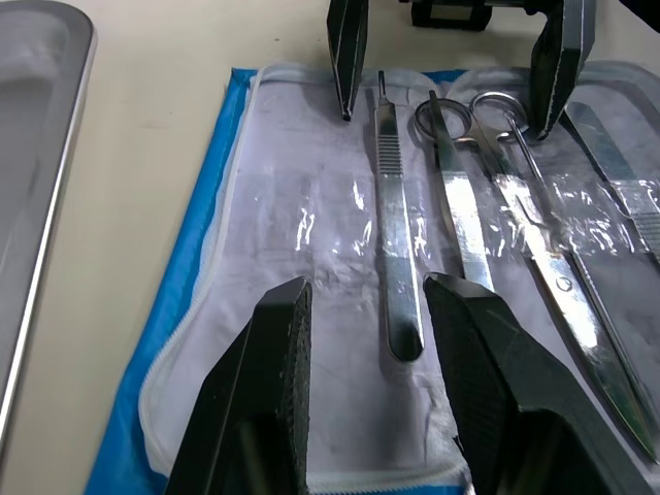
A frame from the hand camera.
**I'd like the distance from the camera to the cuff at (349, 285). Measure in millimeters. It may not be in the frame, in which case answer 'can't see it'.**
can't see it

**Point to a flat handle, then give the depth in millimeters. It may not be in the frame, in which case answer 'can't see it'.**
(397, 236), 127 mm

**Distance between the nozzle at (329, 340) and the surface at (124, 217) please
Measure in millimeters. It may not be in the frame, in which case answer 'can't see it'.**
can't see it

